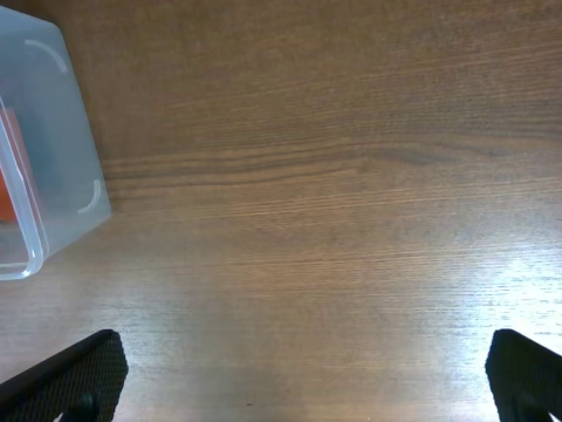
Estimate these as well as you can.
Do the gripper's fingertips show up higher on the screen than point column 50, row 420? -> Yes.
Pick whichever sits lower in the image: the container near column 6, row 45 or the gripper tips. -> The gripper tips.
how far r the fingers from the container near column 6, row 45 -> ~28.0 centimeters.
